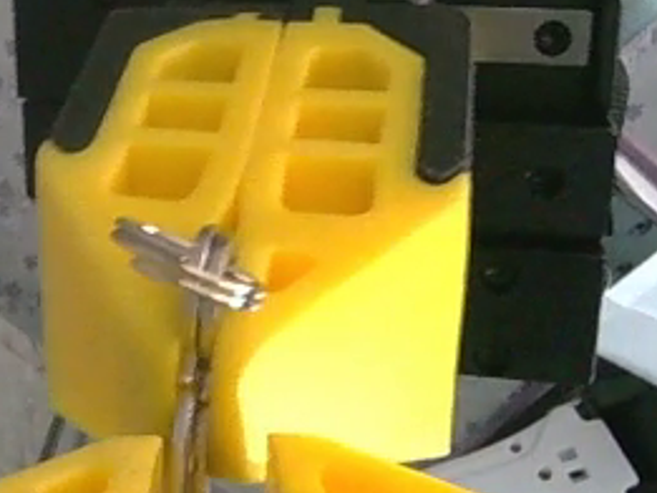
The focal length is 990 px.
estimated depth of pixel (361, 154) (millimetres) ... 116
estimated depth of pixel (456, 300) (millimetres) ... 115
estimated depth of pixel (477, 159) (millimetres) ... 168
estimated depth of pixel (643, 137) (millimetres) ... 712
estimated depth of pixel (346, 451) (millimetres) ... 87
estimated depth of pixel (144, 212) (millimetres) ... 108
